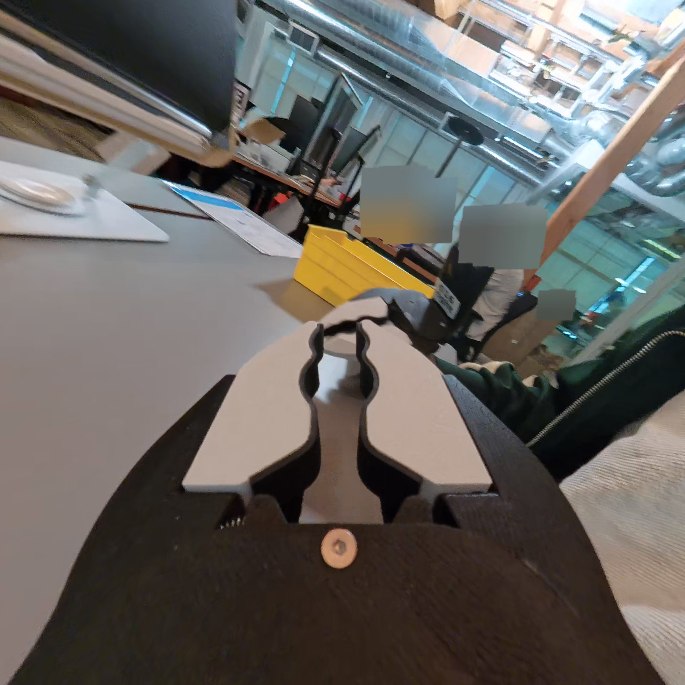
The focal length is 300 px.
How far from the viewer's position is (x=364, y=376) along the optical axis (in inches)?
4.08

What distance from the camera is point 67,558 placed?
12.8 cm

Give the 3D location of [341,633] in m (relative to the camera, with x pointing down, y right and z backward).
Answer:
(0.040, 0.000, -0.041)

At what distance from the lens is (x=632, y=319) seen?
3167 mm

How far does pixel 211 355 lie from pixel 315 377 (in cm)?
20.9

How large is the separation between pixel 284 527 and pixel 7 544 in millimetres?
154

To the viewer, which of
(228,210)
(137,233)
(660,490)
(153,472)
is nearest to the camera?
(153,472)

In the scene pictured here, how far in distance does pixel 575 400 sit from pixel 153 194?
755 mm

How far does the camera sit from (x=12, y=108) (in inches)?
105.76

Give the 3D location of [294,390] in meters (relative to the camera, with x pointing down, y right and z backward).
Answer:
(0.014, -0.014, -0.088)

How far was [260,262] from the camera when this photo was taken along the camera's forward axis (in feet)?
1.808

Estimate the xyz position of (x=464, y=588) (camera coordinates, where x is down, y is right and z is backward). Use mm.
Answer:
(38, 19, -45)

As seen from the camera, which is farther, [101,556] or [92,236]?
[92,236]

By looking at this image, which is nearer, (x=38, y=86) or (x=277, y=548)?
(x=277, y=548)

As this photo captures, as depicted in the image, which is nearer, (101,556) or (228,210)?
(101,556)

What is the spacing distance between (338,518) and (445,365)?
0.810ft

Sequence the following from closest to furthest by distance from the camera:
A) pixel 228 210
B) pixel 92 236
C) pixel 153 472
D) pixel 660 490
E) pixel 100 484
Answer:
pixel 153 472 → pixel 100 484 → pixel 660 490 → pixel 92 236 → pixel 228 210

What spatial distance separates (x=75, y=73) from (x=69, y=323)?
0.206m

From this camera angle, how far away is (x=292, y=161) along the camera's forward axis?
13.585 ft

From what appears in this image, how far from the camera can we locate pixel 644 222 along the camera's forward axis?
14.093 ft

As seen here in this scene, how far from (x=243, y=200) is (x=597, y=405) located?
15.973 feet

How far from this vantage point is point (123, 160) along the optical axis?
37.3 centimetres

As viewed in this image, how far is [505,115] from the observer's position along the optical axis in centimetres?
431.6
